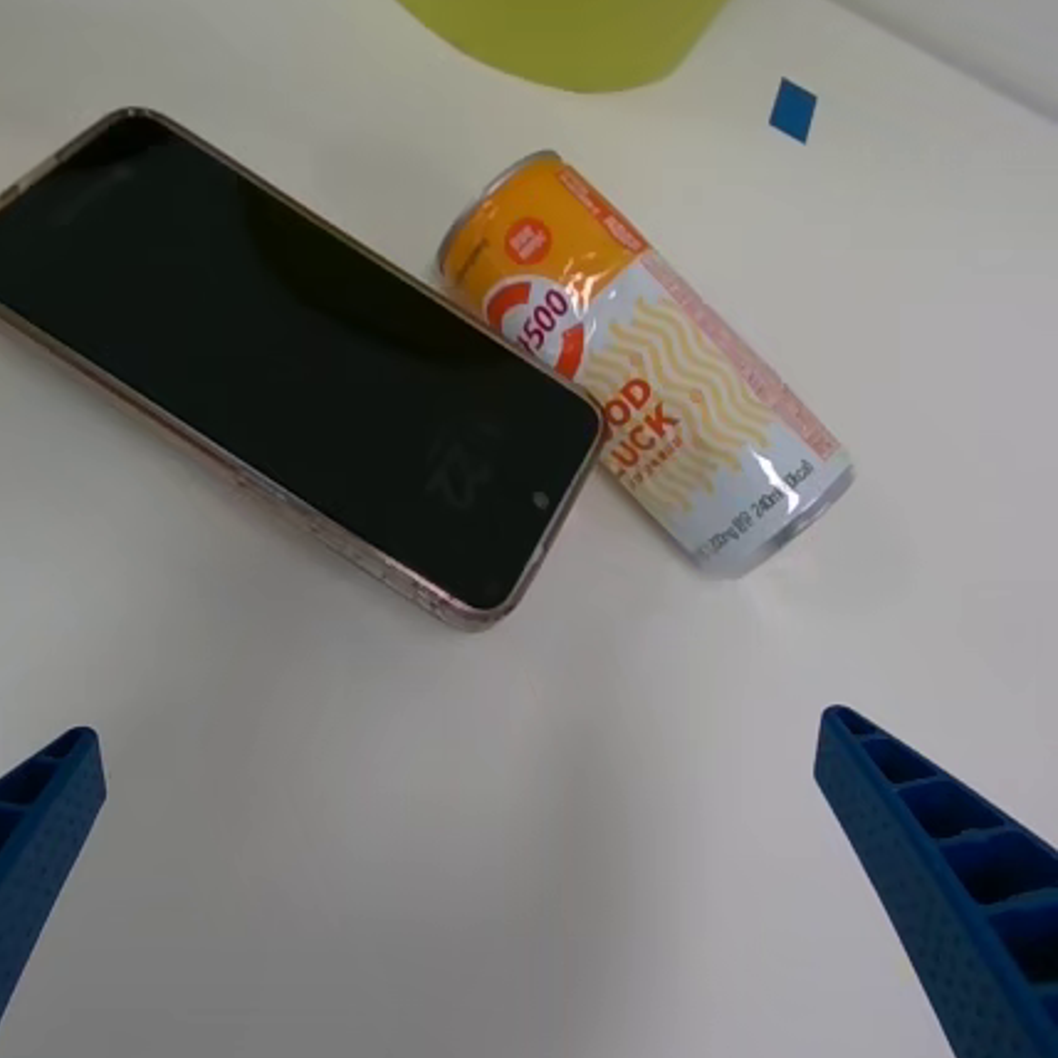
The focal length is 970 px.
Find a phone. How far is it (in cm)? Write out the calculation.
Pixel: (401, 431)
Edge pixels: (20, 180), (554, 532)
Apparent span = sqrt((554 - 20)^2 + (532 - 180)^2) = 640 px
Actual span: about 16.1 cm
Depth = focal length * actual span / apparent span = 970 * 16.1 / 640 = 24.4 cm
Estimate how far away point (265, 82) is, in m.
0.338
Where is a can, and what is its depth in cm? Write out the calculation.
Pixel: (688, 421)
Edge pixels: (483, 194), (794, 532)
Apparent span = sqrt((794 - 483)^2 + (532 - 194)^2) = 459 px
Actual span: about 12.9 cm
Depth = focal length * actual span / apparent span = 970 * 12.9 / 459 = 27.3 cm
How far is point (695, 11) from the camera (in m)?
0.371
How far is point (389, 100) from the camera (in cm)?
35.3
